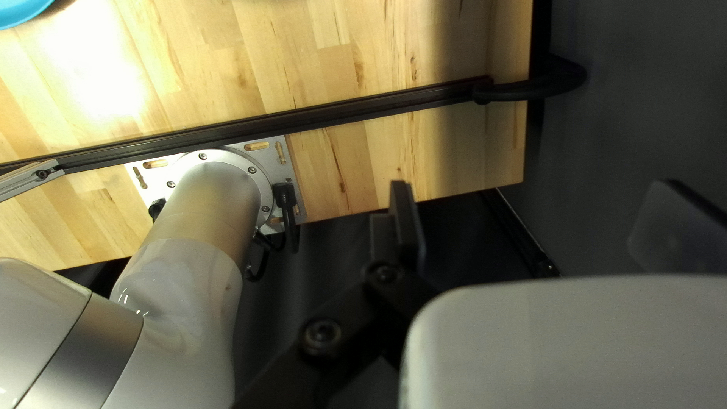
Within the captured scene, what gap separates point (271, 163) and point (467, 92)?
0.780ft

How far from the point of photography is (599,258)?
0.518 metres

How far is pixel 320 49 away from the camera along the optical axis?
41.6cm

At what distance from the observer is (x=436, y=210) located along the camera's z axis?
81.5 cm

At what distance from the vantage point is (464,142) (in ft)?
1.584

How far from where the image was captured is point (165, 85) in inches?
16.62

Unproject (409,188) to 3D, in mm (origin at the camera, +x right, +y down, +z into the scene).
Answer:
(17, -5, 135)

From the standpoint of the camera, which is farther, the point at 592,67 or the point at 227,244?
the point at 592,67

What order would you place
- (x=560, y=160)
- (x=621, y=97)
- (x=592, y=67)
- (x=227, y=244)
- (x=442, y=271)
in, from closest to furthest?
(x=227, y=244) → (x=621, y=97) → (x=592, y=67) → (x=560, y=160) → (x=442, y=271)

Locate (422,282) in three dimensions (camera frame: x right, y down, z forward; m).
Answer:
(0.016, 0.020, 0.100)

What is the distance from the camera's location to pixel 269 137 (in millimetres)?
454

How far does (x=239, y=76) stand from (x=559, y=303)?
0.415 m

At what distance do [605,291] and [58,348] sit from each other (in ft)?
0.843

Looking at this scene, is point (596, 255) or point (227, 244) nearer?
point (227, 244)

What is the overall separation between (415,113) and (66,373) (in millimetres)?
381

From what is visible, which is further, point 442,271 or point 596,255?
point 442,271

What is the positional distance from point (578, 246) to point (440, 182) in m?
0.228

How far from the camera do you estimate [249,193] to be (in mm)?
434

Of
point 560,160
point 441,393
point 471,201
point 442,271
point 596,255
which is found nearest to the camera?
point 441,393

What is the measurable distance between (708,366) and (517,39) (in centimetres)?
43.0

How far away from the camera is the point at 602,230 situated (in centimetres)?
50.3

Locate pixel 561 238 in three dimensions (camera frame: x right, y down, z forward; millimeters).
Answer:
(303, 53, 604)

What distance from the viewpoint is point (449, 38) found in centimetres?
42.0
